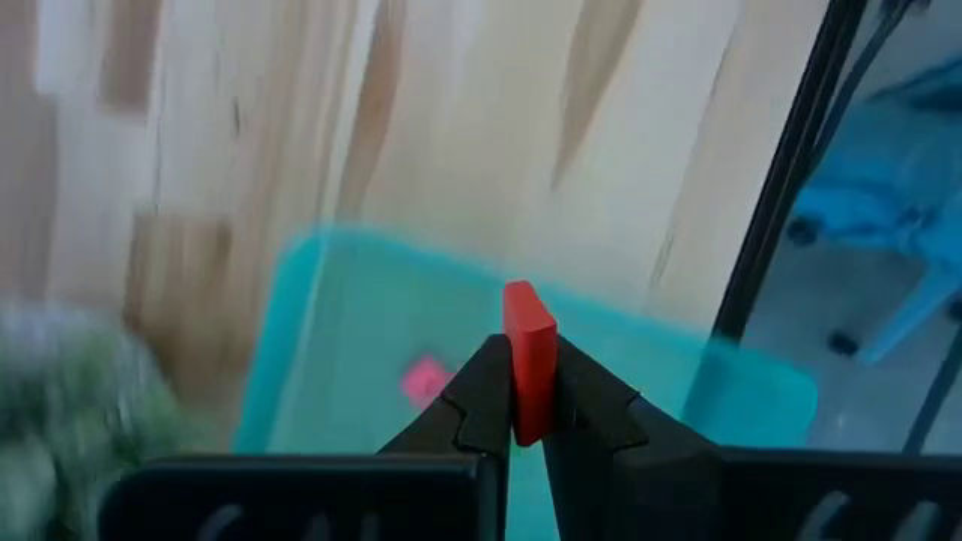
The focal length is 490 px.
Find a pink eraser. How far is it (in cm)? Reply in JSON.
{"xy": [426, 380], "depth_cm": 27.7}
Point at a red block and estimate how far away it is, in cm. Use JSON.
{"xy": [529, 322], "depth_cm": 9.1}
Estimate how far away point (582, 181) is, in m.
0.269
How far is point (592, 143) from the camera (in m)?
0.265
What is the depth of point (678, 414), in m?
0.310
